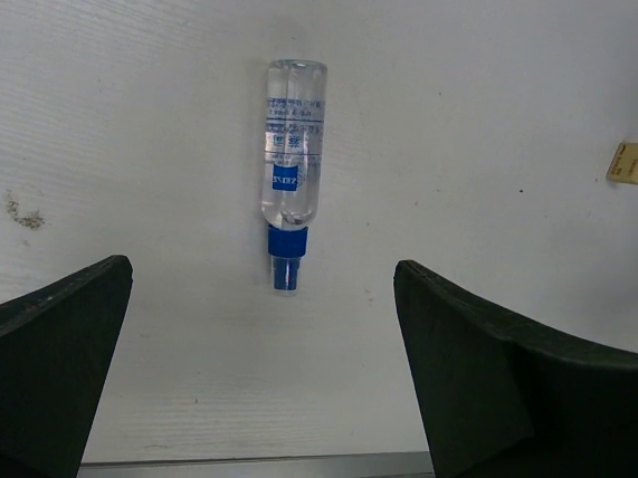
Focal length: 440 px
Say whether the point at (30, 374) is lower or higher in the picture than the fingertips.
lower
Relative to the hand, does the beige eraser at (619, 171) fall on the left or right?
right
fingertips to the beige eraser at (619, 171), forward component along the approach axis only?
6.9 in
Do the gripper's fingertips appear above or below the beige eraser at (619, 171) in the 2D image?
below
